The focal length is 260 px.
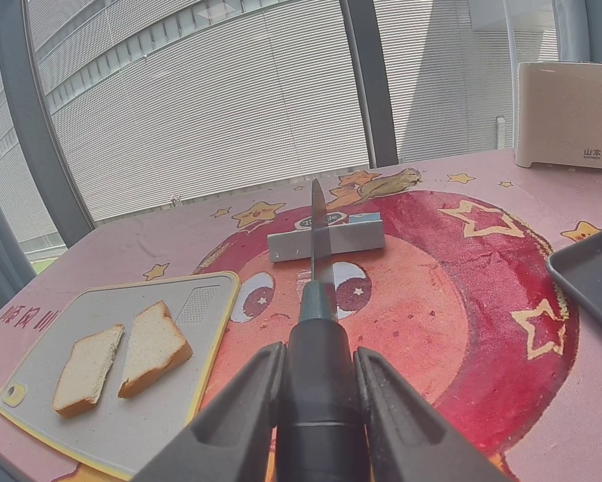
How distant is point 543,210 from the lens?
218mm

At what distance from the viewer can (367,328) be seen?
0.176 meters

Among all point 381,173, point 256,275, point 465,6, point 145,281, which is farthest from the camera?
point 465,6

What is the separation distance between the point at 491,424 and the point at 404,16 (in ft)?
2.909

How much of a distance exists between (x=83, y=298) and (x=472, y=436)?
420mm

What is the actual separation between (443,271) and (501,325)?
0.066 m

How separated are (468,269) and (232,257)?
0.243 meters

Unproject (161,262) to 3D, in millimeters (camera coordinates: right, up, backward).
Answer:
(-189, -31, -340)

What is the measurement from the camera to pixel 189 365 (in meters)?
0.178

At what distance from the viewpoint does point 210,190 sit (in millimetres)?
1005

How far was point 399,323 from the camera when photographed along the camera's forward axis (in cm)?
17.1

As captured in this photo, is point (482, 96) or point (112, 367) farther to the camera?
point (482, 96)

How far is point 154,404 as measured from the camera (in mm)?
153

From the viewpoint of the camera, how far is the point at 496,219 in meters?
0.232

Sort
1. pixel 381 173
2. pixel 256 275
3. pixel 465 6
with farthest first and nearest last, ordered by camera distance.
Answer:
pixel 465 6, pixel 381 173, pixel 256 275

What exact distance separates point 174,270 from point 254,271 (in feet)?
0.379

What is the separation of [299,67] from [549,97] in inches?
27.01

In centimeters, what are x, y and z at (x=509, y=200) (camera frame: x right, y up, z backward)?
(24.3, 4.3, -25.2)

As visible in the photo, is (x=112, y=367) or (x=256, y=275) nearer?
(x=112, y=367)

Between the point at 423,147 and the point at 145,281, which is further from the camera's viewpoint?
the point at 423,147

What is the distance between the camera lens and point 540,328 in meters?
0.125

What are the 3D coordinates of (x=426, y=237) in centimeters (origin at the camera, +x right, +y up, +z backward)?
(12.4, 0.2, -24.4)

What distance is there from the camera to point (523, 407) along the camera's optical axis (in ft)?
0.317
